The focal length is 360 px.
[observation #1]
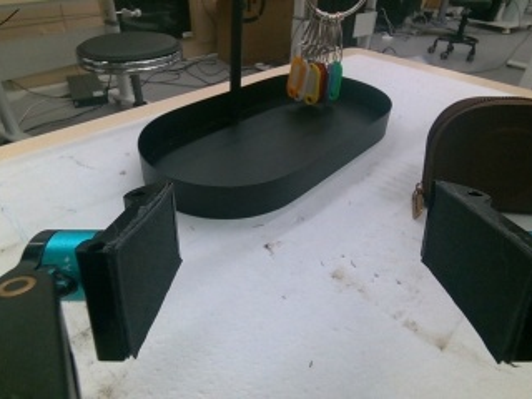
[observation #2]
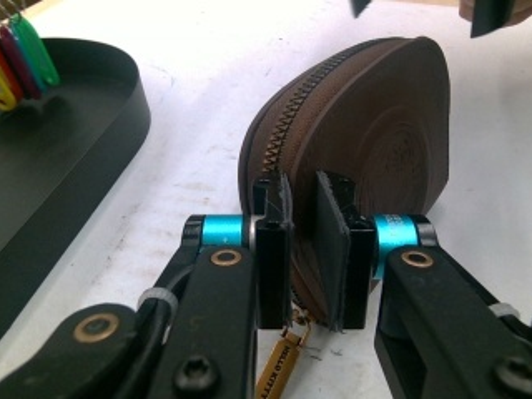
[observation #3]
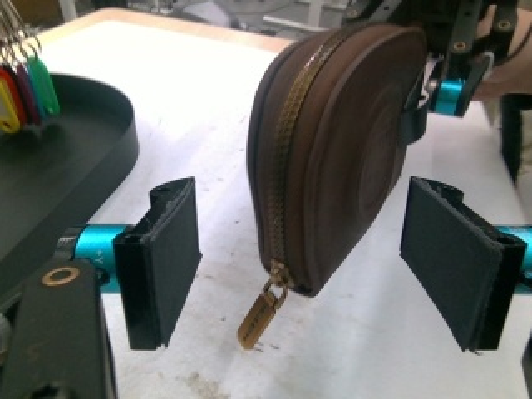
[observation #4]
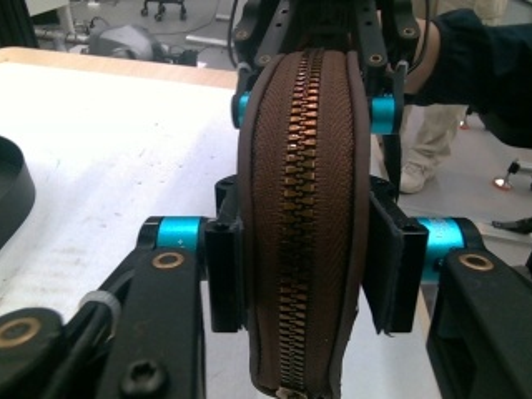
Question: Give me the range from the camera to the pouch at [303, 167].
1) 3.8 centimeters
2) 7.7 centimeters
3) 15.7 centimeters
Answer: 2

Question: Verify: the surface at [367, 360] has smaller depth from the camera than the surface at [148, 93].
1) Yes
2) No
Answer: 1

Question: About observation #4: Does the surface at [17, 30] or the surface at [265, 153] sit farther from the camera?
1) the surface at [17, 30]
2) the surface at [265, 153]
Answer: 1

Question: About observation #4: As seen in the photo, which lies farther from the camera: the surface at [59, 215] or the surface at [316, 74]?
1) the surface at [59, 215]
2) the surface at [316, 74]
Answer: 1

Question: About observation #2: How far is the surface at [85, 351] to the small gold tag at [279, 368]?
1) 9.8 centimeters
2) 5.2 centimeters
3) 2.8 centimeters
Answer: 1

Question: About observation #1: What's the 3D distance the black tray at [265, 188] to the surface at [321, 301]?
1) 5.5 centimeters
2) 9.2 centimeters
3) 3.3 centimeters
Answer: 2

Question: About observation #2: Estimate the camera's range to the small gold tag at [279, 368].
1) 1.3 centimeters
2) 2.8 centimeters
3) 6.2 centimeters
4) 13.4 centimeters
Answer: 4

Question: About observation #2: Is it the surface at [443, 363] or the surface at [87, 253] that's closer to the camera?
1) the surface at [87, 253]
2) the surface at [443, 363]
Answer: 2

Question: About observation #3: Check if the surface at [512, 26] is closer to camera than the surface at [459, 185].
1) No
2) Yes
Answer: 2

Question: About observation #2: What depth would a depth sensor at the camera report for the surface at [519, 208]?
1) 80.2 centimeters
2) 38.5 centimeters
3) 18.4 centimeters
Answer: 3

